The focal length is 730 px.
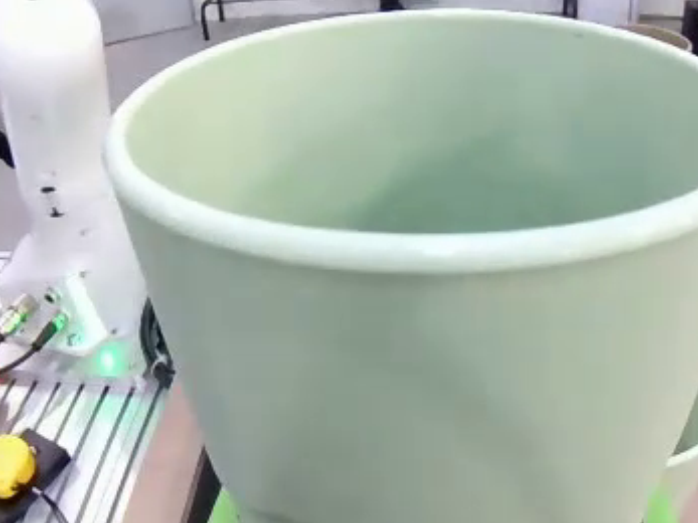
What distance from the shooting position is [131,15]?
13.289 feet

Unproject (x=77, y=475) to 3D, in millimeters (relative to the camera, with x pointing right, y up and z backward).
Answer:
(-255, -194, -625)

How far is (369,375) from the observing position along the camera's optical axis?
0.062 metres

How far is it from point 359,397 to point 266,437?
0.050ft

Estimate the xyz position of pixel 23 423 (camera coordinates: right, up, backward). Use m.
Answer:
(-0.337, -0.162, -0.687)

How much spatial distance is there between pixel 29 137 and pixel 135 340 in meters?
0.242

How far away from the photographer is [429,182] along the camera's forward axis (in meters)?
0.125

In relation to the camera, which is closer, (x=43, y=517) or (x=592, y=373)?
(x=592, y=373)

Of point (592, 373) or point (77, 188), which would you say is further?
point (77, 188)

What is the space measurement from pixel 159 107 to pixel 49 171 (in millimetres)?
619

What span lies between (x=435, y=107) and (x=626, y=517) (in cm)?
7.1

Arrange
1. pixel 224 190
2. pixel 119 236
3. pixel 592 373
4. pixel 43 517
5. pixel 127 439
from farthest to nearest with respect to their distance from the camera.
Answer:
pixel 119 236, pixel 127 439, pixel 43 517, pixel 224 190, pixel 592 373

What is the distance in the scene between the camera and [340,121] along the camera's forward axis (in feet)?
0.387

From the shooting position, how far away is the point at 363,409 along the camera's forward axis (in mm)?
65

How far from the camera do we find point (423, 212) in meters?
0.128

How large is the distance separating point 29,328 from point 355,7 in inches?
138.60

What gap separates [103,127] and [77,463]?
1.034 feet

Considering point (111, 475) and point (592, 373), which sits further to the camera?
point (111, 475)

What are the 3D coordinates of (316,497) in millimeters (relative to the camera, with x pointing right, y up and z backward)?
(-4, -26, -77)

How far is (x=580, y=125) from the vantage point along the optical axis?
10.9 cm

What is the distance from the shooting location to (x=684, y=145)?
0.295 feet

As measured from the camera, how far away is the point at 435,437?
0.214 feet

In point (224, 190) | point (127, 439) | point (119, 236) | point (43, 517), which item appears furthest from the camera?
point (119, 236)
